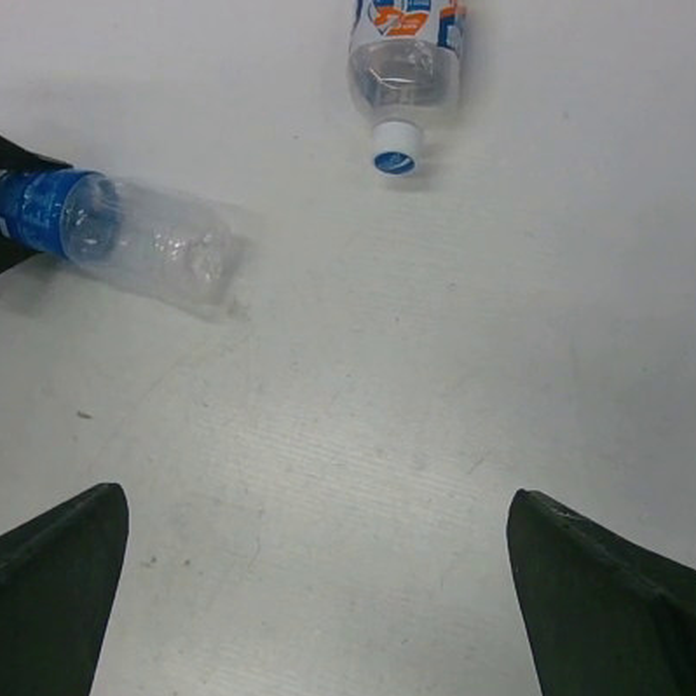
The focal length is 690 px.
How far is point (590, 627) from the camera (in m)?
0.104
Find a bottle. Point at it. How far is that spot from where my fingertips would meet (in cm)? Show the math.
Where the fingertips would meet: pixel (314, 503), depth ~ 14.9 cm
Bottle: pixel (407, 42), depth ~ 39.3 cm
Ahead = object depth - fingertip depth = 39.3 - 14.9 = 24.4 cm
Right of the fingertips ~ 4.9 cm
Down from the fingertips ~ -23.4 cm
Total distance = sqrt(ahead**2 + right**2 + down**2) = sqrt(24.4**2 + 4.9**2 + (-23.4)**2) = 34.2 cm
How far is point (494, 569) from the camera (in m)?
0.389
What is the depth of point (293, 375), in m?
0.440
